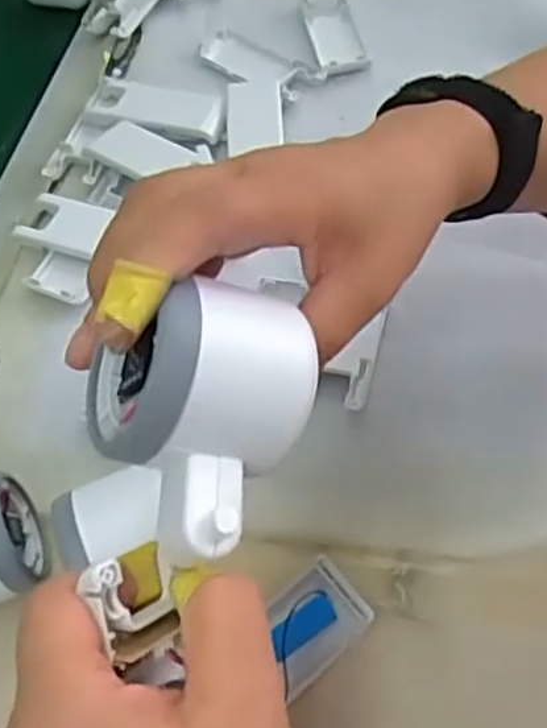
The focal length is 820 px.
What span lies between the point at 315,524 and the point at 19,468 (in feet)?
0.532

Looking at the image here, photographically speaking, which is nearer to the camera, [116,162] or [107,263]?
[107,263]

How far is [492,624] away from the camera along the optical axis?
0.392 meters

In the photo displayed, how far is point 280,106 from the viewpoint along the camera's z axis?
56.8 cm

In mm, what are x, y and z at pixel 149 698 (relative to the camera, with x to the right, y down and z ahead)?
(-30, 83, 218)

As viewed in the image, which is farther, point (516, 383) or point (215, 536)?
point (516, 383)

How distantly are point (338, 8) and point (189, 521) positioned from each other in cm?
51.3

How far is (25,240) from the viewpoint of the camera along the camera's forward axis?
0.523 meters

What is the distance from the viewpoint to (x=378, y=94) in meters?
0.582

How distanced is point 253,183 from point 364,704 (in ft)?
0.827

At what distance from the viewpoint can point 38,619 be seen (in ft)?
0.752

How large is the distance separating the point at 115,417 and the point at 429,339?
0.805ft

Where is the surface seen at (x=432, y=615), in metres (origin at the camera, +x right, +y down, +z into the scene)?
(0.076, 0.118, 0.398)

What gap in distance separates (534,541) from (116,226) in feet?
0.884

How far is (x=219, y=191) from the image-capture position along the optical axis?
0.239m

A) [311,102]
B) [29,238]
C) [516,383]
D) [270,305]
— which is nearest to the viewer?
[270,305]

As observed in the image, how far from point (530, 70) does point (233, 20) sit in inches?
13.24

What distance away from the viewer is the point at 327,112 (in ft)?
1.898

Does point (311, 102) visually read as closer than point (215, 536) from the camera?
No

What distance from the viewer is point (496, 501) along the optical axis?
1.372ft

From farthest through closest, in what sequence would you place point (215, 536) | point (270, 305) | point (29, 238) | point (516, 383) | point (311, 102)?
point (311, 102), point (29, 238), point (516, 383), point (270, 305), point (215, 536)

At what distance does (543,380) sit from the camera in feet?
1.463

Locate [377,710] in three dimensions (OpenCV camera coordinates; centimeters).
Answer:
(4.7, 15.3, 38.3)
